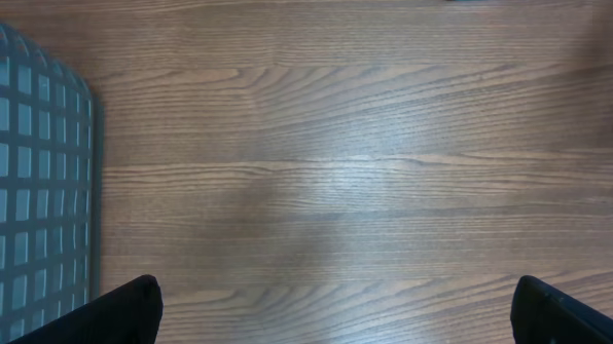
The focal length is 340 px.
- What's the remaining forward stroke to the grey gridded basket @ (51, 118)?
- About 24.8 cm
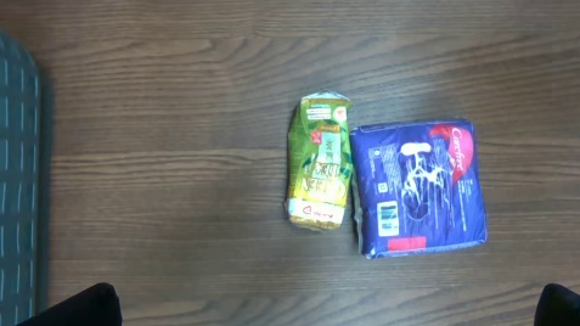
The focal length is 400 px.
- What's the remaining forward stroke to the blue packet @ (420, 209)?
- About 25.0 cm
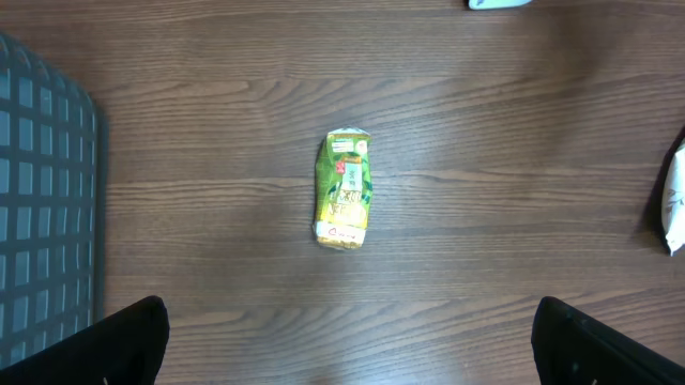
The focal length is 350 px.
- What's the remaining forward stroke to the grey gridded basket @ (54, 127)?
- About 25.1 cm
